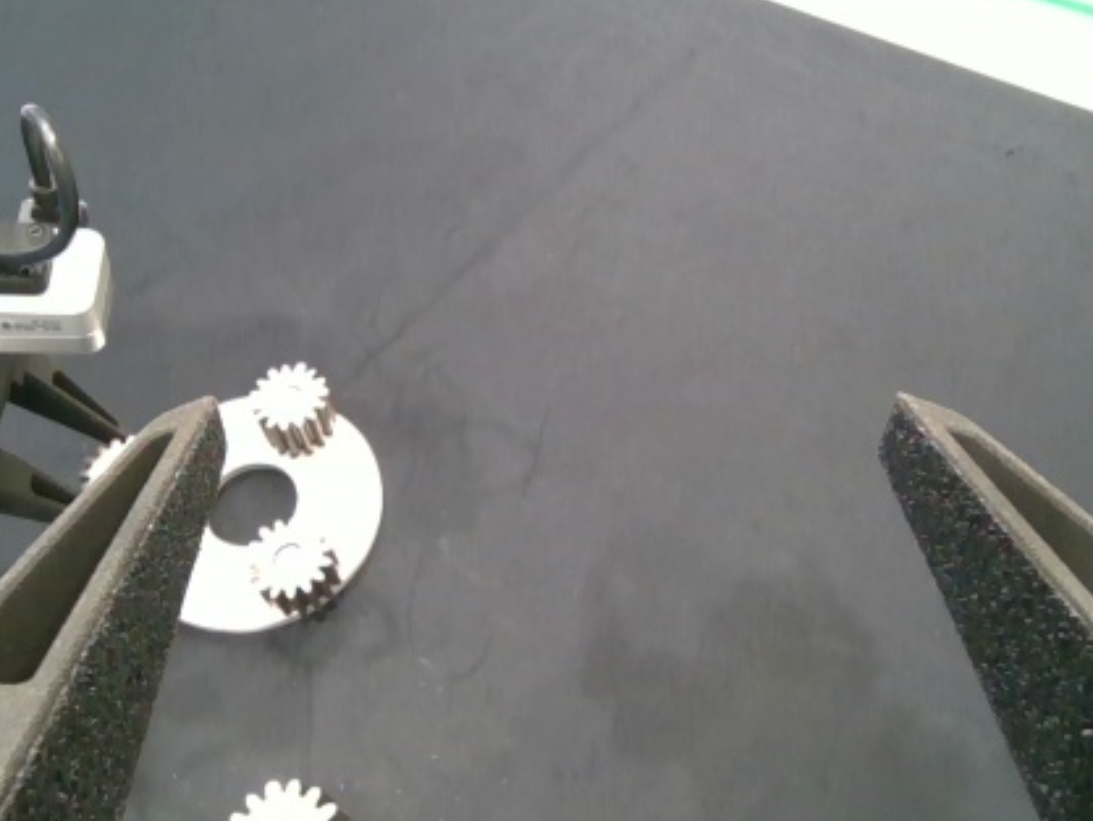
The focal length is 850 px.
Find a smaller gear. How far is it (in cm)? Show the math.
Position in the image: (292, 407)
Edge pixels: (274, 368), (314, 447)
Size in pixels = sqrt((314 - 274)**2 + (447 - 368)**2) = 89 px
Physical size ~ 4.6 cm
Depth = focal length * physical size / size in pixels = 850 * 4.6 / 89 = 43.9 cm
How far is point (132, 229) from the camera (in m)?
0.56
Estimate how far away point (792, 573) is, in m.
0.42
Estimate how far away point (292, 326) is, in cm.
51.7
